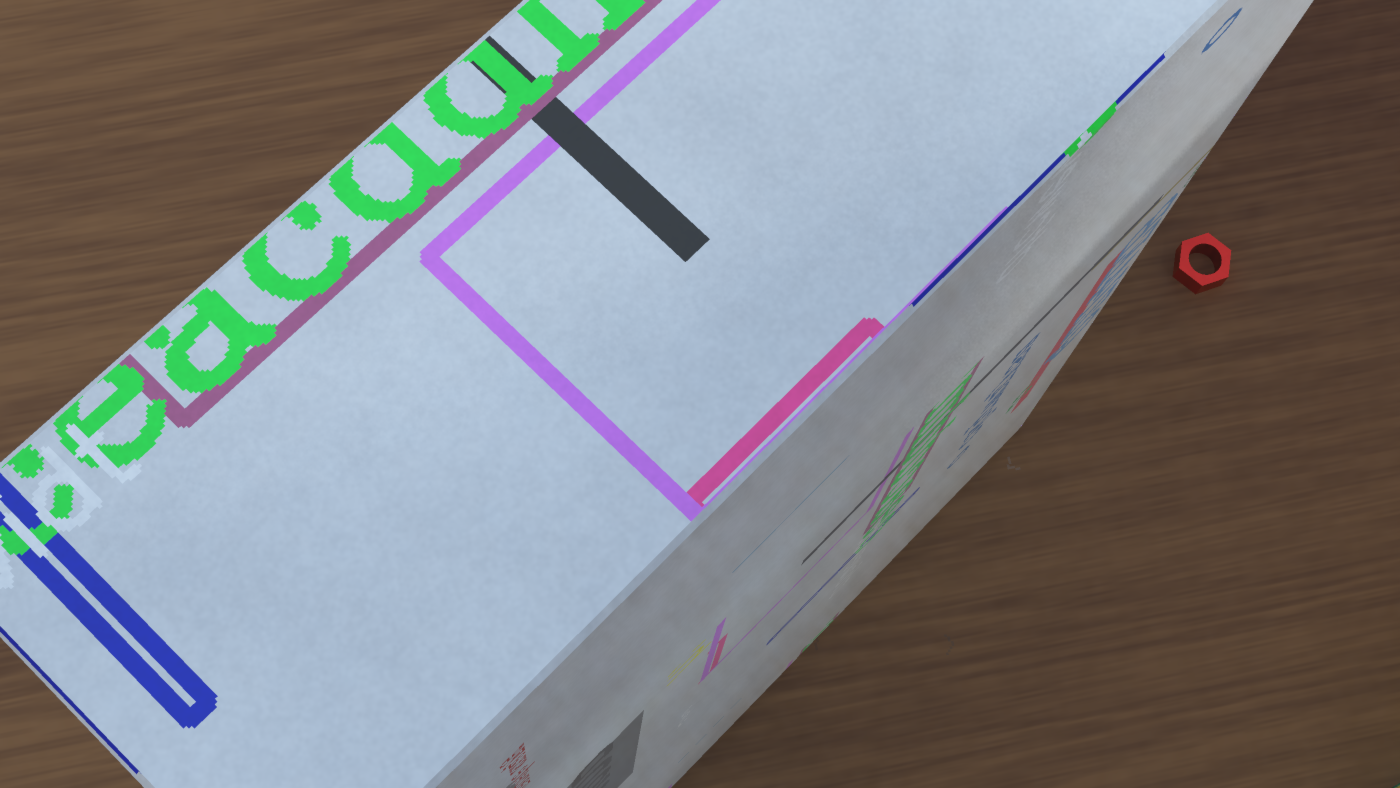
<question>What depth does the camera see the nut at 1210,251 at? (in mm) Number only.</question>
<answer>568</answer>
<question>How far away from the viewer does the spot at 1131,249 sit? (in mm) Number only.</question>
<answer>412</answer>
<question>Tell me if the spot at 219,578 is beyond 420 mm from the camera. Return a boolean.</question>
<answer>False</answer>
<question>distance camera the spot at 93,58
(in mm) Number only.</question>
<answer>571</answer>
<question>Please estimate how far the spot at 93,58 lies from the nut at 1210,251. (in mm) Number only.</question>
<answer>294</answer>
<question>Is it the spot at 557,57 or the spot at 1203,245 that's closer to the camera?</question>
<answer>spot at 557,57</answer>
